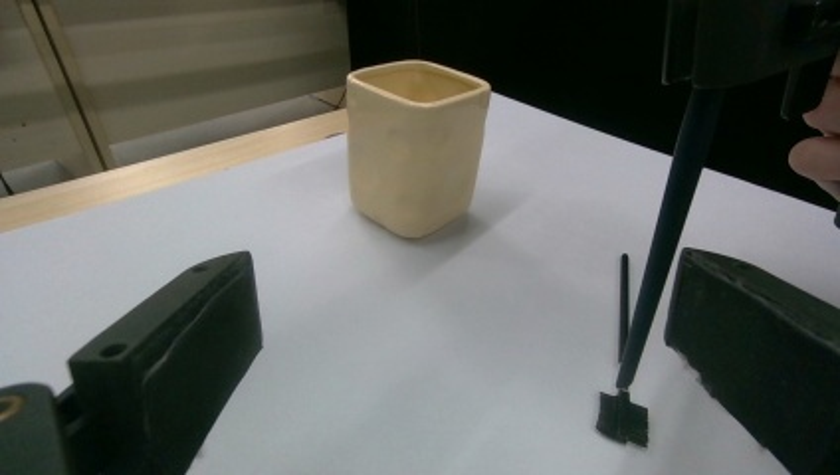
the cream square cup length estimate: 13.7 centimetres
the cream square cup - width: 9.5 centimetres
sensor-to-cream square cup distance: 30.1 centimetres
